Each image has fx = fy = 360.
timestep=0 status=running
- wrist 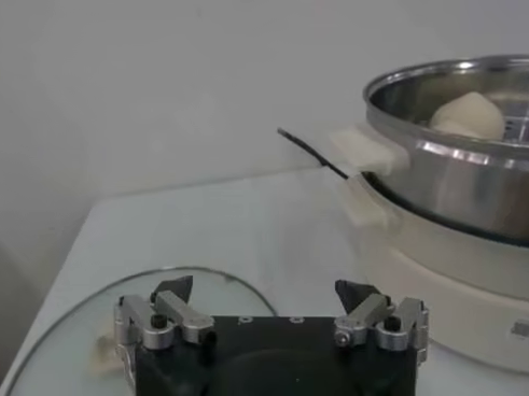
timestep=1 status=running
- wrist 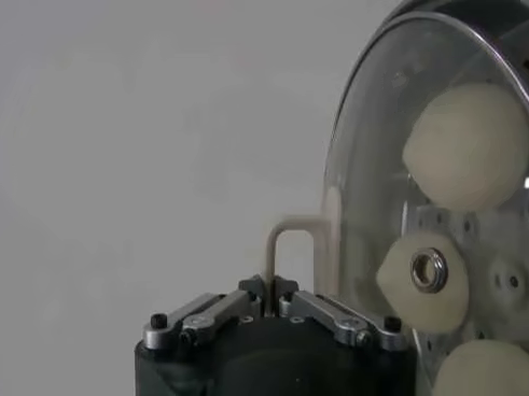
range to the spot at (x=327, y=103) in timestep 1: 0.59 meters
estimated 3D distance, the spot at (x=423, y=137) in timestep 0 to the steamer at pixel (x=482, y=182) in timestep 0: 0.05 meters
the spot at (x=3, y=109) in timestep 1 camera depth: 0.53 meters
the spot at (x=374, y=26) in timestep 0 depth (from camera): 0.60 meters
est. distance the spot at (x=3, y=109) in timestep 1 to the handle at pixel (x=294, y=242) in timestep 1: 0.50 meters
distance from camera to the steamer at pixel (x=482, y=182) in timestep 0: 0.27 meters
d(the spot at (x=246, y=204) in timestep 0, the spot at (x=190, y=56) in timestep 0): 0.27 meters
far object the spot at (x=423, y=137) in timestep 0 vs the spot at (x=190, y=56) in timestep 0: The spot at (x=190, y=56) in timestep 0
